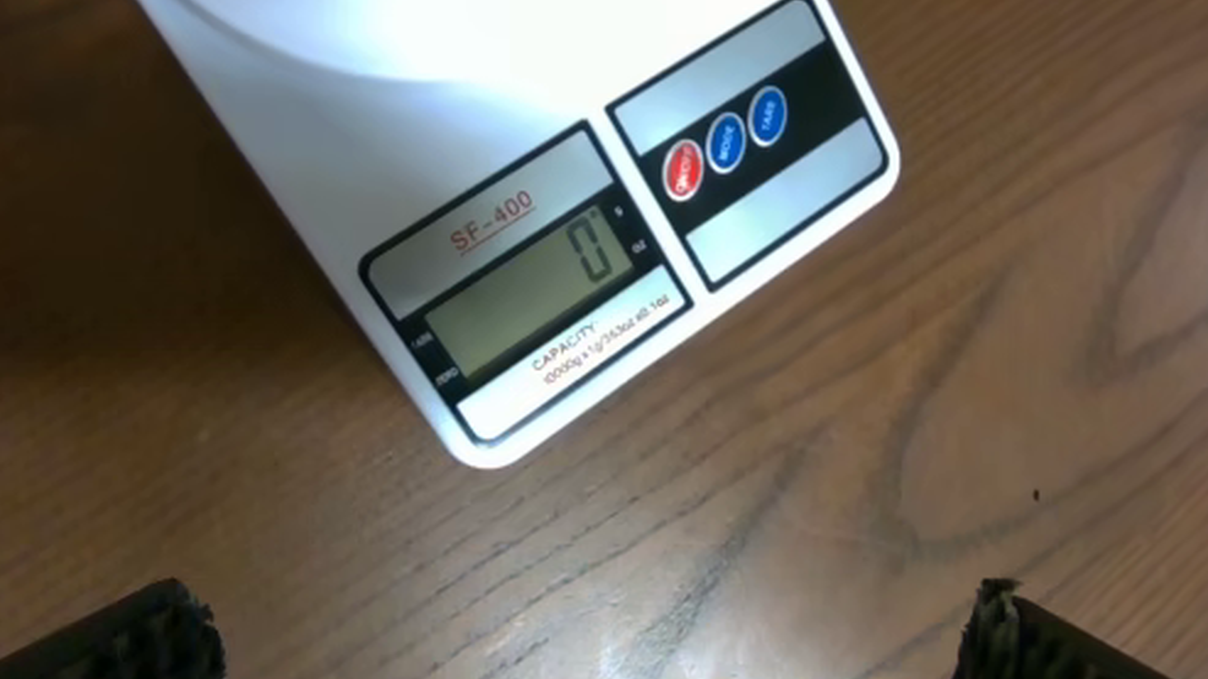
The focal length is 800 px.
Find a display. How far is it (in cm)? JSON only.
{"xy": [574, 263], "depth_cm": 20.1}
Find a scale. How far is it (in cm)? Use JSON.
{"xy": [564, 138], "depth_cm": 19.8}
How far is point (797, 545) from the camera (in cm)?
23.4
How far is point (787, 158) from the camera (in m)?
0.22
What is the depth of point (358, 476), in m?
0.20
